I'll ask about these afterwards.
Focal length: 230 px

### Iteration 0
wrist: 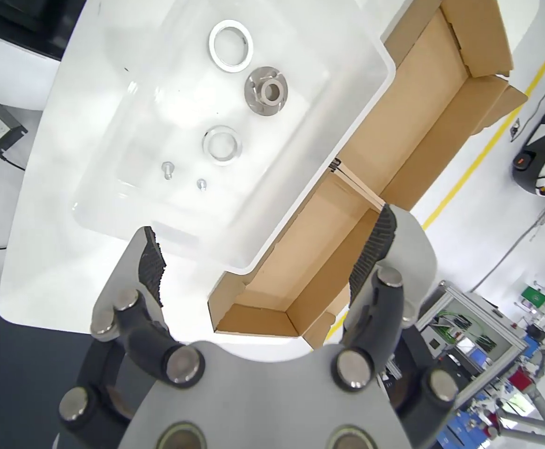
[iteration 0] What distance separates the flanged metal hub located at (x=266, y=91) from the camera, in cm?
Roughly 25.7cm.

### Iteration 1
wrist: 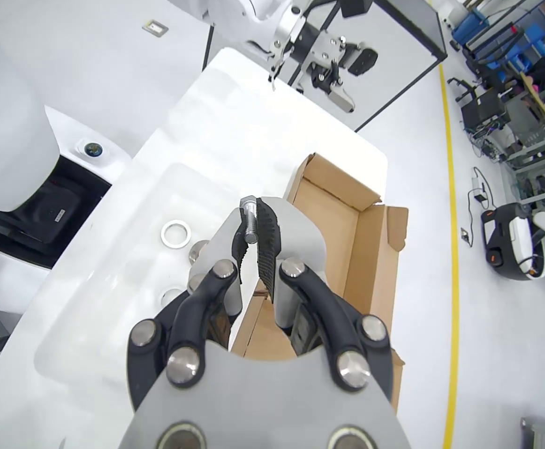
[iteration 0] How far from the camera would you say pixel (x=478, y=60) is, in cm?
Somewhere near 34.3cm.

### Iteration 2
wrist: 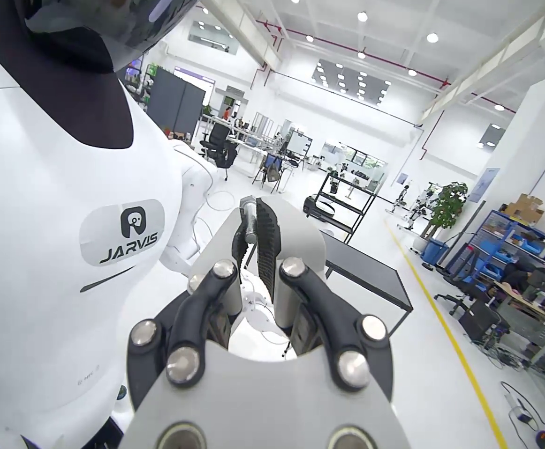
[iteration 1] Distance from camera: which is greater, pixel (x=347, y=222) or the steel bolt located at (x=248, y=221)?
Probably pixel (x=347, y=222).
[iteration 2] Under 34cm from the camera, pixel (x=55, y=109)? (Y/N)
Y.
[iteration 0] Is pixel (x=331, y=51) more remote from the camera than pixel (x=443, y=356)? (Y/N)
N.
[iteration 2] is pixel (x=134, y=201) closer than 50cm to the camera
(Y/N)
Y.
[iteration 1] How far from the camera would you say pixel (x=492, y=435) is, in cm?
I'd say 151.8cm.
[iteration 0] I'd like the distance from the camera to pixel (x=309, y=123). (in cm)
It's roughly 31.8cm from the lens.
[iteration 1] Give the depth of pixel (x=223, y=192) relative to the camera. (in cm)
About 44.9cm from the camera.
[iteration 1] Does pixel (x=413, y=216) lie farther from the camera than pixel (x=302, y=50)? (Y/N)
Y.
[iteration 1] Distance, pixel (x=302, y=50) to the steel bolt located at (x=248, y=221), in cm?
34.6cm or so.
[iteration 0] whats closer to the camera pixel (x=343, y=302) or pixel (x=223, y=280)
Pixel (x=223, y=280) sits closer.
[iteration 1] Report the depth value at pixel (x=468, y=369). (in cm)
158.6cm from the camera.
